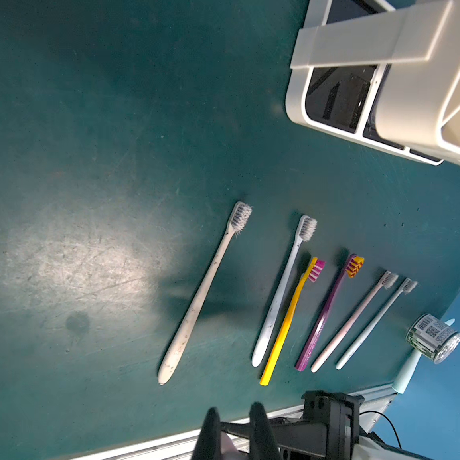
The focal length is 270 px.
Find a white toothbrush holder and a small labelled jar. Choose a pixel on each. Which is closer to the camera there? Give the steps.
White toothbrush holder: pixel (406, 119), depth ≈ 12.8 cm
Small labelled jar: pixel (433, 338), depth ≈ 51.8 cm
Comparison: 12.8 < 51.8
Closer to the camera: white toothbrush holder
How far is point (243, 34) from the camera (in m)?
0.168
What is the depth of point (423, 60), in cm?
11.8
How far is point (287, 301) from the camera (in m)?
0.319
